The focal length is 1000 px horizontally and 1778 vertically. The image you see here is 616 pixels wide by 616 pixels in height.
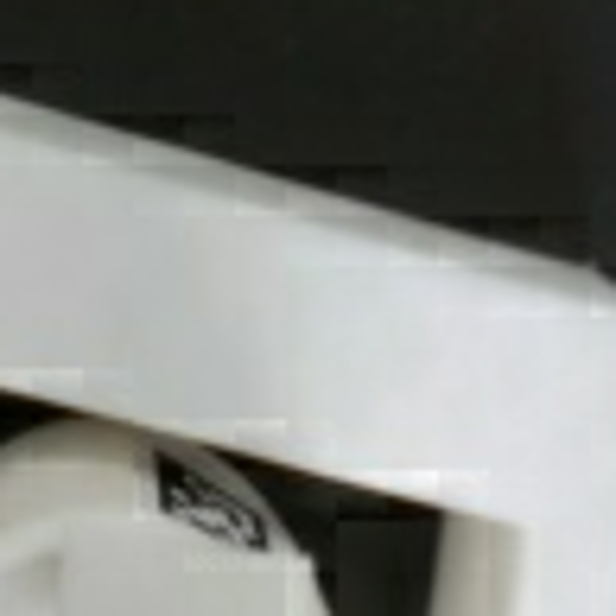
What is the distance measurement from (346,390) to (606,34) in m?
0.066

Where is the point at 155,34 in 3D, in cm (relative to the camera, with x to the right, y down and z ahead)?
(-2.5, -2.6, 16.5)

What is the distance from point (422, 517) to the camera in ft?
0.598

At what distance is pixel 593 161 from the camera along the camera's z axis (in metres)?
0.184

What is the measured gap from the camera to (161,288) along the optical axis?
14.0 cm

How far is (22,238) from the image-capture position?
0.443 feet

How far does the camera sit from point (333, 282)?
0.478 feet

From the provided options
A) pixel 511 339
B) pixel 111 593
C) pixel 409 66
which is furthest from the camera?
pixel 409 66

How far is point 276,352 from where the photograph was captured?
0.145 meters

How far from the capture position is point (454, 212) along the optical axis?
18.0 cm

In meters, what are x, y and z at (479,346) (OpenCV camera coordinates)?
(0.025, 0.003, 0.152)

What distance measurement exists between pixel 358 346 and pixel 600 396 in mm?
38

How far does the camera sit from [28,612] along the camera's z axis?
159 mm

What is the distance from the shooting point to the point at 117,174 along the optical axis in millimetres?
137

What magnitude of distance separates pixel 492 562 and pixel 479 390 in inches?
0.85

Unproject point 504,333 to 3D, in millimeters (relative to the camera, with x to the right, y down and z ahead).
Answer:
(29, 2, 152)

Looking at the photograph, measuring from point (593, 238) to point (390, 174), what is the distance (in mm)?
38

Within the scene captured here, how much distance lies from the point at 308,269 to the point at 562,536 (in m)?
0.046

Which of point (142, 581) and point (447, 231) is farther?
point (447, 231)

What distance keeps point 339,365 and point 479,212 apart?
44mm

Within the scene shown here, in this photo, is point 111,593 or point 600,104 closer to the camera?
point 111,593

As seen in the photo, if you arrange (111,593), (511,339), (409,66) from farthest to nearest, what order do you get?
(409,66), (511,339), (111,593)
